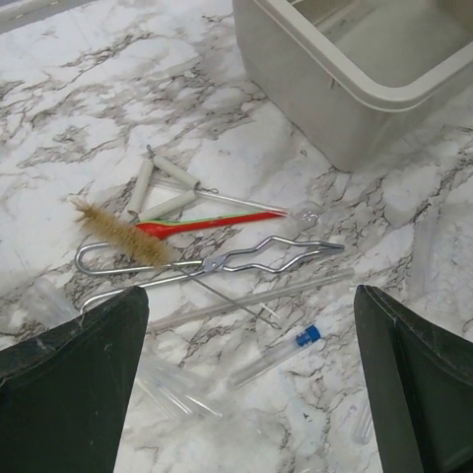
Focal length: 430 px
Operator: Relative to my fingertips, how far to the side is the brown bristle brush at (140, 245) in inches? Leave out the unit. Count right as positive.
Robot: -4.1
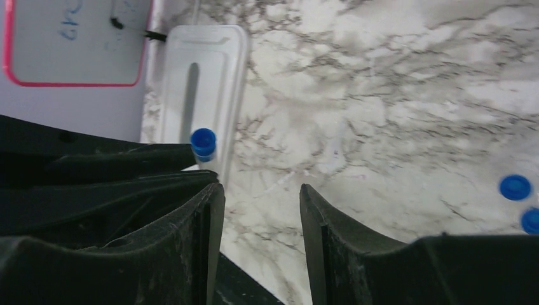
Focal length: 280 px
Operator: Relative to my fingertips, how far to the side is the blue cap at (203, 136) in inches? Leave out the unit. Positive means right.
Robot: -1.2
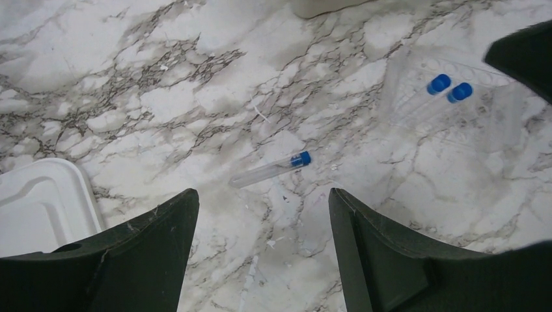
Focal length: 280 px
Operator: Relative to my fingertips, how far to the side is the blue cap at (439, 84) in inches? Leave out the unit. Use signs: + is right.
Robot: 5.5
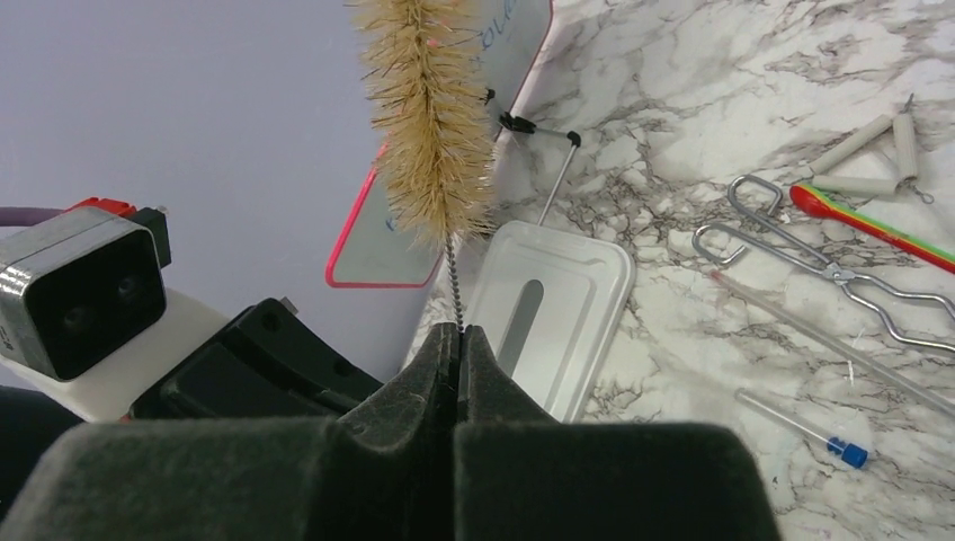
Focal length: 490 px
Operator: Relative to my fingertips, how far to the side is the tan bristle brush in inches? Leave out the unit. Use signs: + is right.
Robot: -0.3
